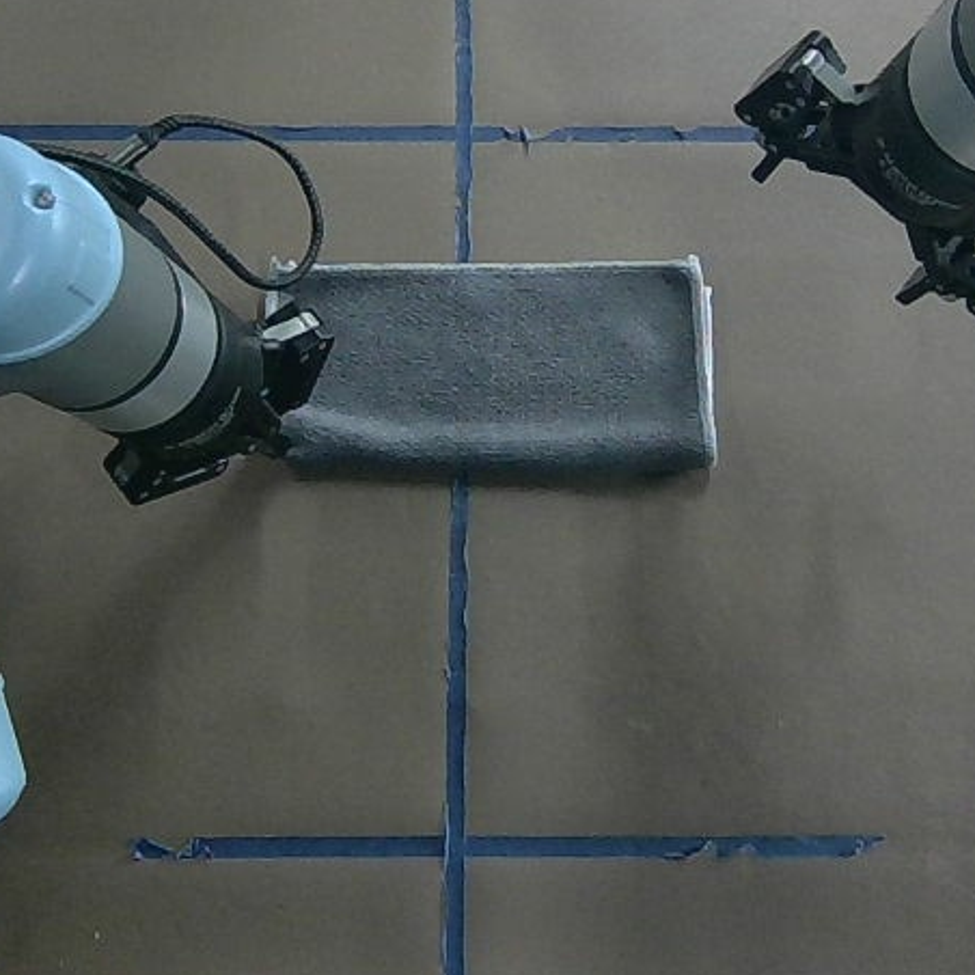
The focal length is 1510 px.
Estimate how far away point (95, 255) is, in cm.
51.3
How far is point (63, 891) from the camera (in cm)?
74.6
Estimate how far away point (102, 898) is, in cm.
74.5
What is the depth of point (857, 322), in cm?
85.7
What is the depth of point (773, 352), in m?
0.852
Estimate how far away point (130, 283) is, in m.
0.539
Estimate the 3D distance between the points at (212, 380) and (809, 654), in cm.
35.6
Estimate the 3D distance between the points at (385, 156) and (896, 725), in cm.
42.5
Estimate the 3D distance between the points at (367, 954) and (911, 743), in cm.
29.3
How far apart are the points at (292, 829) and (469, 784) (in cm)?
9.1
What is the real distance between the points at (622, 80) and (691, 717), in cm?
37.4
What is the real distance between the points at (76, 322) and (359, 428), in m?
0.313
